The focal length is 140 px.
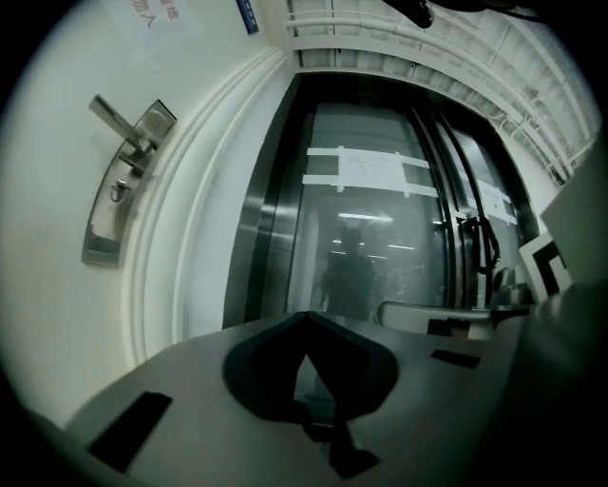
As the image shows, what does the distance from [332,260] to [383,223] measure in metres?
0.26

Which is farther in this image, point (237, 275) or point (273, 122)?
point (273, 122)

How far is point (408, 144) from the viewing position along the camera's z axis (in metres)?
0.60

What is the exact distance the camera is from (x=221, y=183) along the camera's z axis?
35.6 cm

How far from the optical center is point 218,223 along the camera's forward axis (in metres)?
0.37

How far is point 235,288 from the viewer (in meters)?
0.43

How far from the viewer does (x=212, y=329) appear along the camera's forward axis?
349mm

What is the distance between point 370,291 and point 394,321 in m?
0.42

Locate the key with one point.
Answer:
(118, 189)

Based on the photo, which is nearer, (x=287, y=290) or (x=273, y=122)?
(x=287, y=290)

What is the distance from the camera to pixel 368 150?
2.036 feet

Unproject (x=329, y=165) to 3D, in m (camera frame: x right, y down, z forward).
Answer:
(0.123, -0.364, 0.627)

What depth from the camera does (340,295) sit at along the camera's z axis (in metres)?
0.50

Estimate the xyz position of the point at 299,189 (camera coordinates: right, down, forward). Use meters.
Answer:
(-0.015, -0.234, 0.611)

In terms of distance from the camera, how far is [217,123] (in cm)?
28.3

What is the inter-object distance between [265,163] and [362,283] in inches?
23.60

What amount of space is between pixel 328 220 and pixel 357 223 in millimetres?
119

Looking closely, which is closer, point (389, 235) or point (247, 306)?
point (247, 306)
